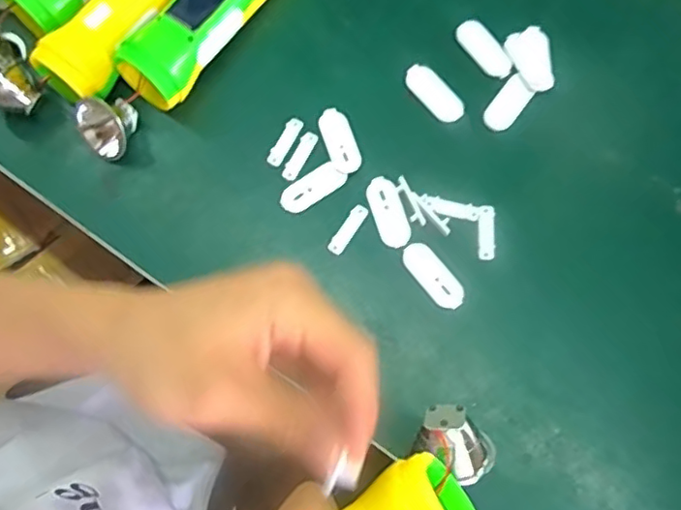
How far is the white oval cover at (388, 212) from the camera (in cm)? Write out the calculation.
Endpoints: (376, 177), (400, 248)
Actual span ≈ 5.1 cm
Span in the image = sqrt((400 - 376)^2 + (248 - 177)^2) = 75 px
Focal length ≈ 590 px
Distance from the camera = focal length * actual span / span in the image = 590 * 5.1 / 75 = 40.1 cm
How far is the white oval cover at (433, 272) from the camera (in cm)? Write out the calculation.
Endpoints: (407, 246), (459, 307)
Actual span ≈ 5.3 cm
Span in the image = sqrt((459 - 407)^2 + (307 - 246)^2) = 80 px
Distance from the camera = focal length * actual span / span in the image = 590 * 5.3 / 80 = 39.1 cm
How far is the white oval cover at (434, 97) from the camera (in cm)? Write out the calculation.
Endpoints: (409, 67), (459, 119)
Actual span ≈ 5.1 cm
Span in the image = sqrt((459 - 409)^2 + (119 - 67)^2) = 72 px
Distance from the camera = focal length * actual span / span in the image = 590 * 5.1 / 72 = 41.8 cm
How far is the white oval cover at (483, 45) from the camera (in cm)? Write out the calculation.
Endpoints: (461, 23), (507, 76)
Actual span ≈ 5.0 cm
Span in the image = sqrt((507 - 461)^2 + (76 - 23)^2) = 70 px
Distance from the camera = focal length * actual span / span in the image = 590 * 5.0 / 70 = 42.1 cm
